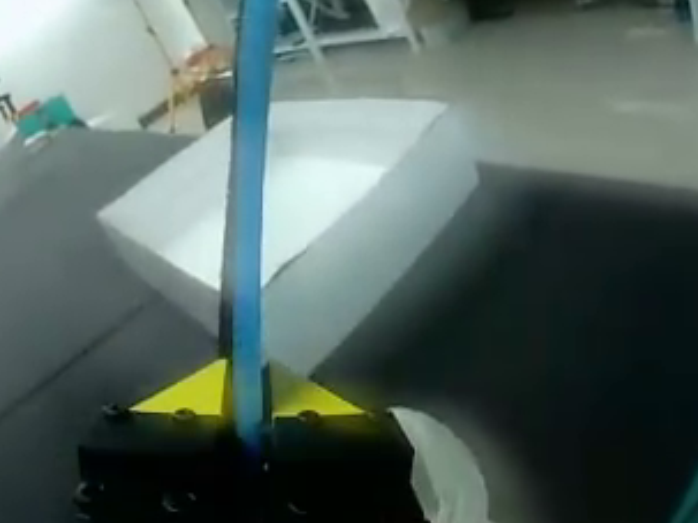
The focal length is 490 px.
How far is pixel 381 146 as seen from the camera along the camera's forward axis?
21.75 inches

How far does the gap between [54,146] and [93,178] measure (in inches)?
39.53

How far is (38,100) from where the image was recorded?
138.73 inches

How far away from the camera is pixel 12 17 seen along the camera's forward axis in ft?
10.35

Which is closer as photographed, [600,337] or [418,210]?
[600,337]

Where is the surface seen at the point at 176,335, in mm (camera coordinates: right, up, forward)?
(-182, -83, 497)

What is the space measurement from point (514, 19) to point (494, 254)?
3.24 metres

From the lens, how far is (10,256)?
3.031ft

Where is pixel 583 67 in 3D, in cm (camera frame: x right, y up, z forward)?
(125.9, 91.8, 216.6)

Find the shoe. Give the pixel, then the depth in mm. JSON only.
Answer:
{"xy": [459, 514], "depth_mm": 190}

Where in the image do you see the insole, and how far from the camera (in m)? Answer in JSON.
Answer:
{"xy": [259, 65], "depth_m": 0.090}

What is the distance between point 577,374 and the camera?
0.984 feet

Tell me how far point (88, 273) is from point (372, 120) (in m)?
0.51

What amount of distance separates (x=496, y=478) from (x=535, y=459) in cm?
2.6

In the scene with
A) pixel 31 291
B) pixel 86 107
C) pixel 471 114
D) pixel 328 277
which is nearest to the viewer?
pixel 328 277

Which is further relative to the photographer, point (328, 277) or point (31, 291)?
point (31, 291)

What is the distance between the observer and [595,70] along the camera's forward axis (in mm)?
2095

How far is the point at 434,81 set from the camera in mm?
2717

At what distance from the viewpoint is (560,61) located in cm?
230.9
